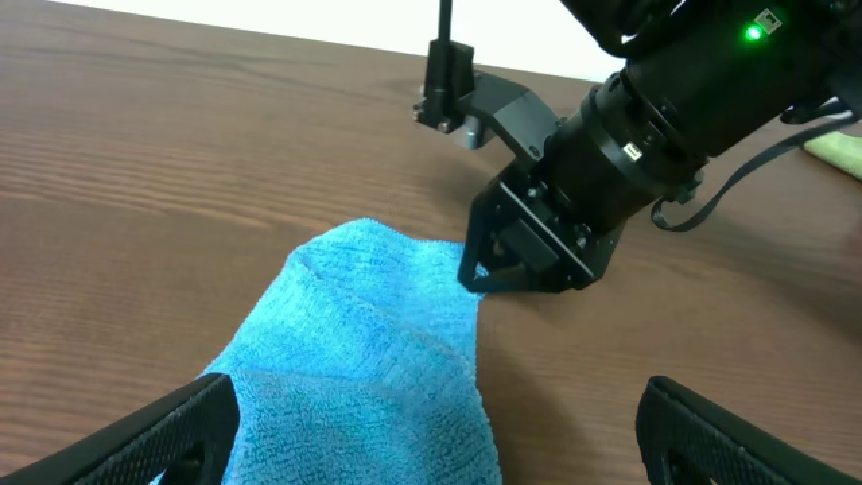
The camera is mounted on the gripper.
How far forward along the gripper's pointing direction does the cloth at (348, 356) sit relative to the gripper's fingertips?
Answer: 110 mm
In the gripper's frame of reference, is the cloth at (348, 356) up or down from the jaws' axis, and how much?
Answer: down by 83 mm
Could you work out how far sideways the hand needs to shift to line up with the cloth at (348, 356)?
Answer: left by 45 mm
